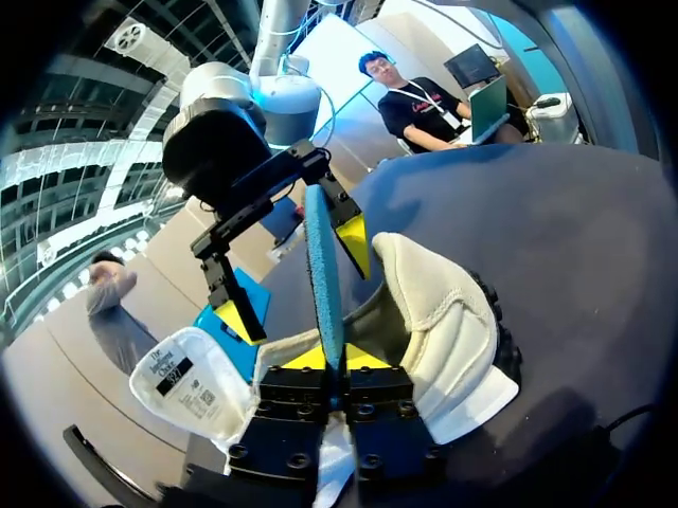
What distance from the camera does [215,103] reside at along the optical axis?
0.332 ft

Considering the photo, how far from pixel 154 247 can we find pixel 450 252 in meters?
2.75

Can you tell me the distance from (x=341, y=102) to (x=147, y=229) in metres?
5.26

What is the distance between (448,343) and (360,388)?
1.65 inches

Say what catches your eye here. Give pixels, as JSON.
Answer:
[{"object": "insole", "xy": [324, 265]}]

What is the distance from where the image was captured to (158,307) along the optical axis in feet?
5.82

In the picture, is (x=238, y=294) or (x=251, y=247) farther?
(x=251, y=247)

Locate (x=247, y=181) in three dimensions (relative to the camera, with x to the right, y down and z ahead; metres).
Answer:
(-0.069, -0.060, 0.156)

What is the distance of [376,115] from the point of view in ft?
5.61

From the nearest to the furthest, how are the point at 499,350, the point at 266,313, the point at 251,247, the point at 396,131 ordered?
the point at 499,350, the point at 266,313, the point at 396,131, the point at 251,247

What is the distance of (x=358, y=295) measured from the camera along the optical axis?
319 millimetres

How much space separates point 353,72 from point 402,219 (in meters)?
1.76

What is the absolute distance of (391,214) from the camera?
44.3 centimetres

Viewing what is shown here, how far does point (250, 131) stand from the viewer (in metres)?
0.13

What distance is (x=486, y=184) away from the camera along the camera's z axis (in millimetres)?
259

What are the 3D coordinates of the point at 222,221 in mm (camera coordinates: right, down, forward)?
(-94, -30, 166)

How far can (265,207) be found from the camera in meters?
0.17

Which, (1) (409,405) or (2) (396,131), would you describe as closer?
(1) (409,405)
